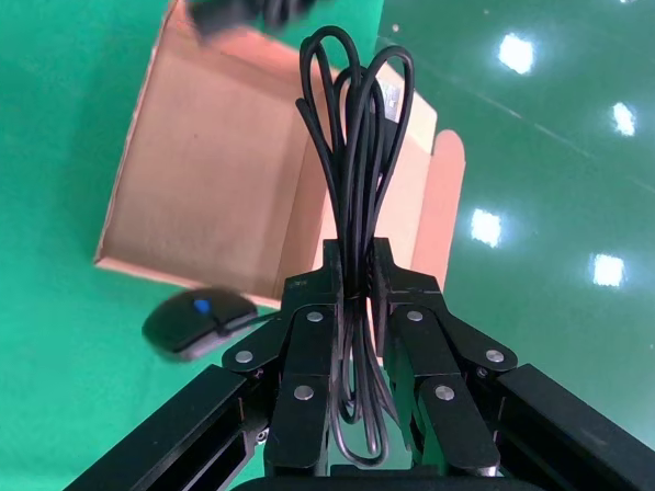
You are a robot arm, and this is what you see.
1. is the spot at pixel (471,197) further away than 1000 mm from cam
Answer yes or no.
No.
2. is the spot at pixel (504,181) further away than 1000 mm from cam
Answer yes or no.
No.
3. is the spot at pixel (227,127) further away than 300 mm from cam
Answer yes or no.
Yes.
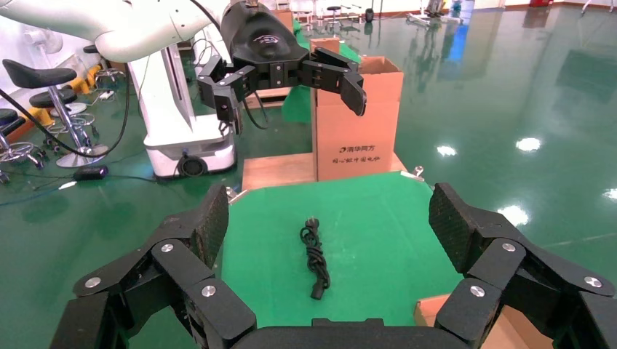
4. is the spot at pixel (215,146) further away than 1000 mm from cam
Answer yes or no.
Yes.
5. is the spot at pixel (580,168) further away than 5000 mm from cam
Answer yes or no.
No.
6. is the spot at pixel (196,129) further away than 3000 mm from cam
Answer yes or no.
No.
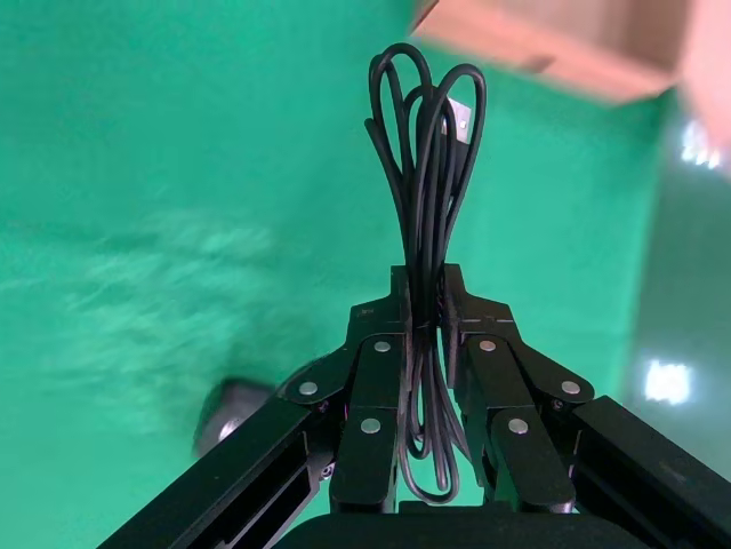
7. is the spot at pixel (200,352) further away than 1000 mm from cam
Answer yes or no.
No.
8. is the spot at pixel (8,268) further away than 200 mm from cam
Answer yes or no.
Yes.
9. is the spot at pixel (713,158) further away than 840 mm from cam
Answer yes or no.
No.
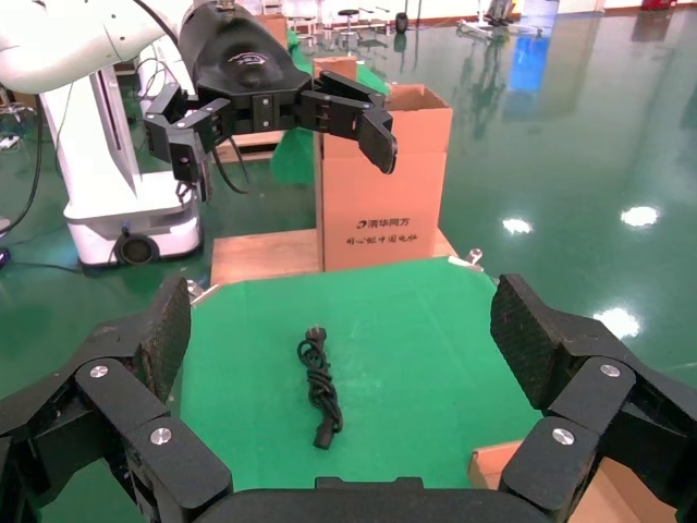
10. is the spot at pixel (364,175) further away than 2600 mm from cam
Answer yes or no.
No.
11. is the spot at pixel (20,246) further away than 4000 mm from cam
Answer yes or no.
No.
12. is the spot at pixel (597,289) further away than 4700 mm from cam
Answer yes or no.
No.
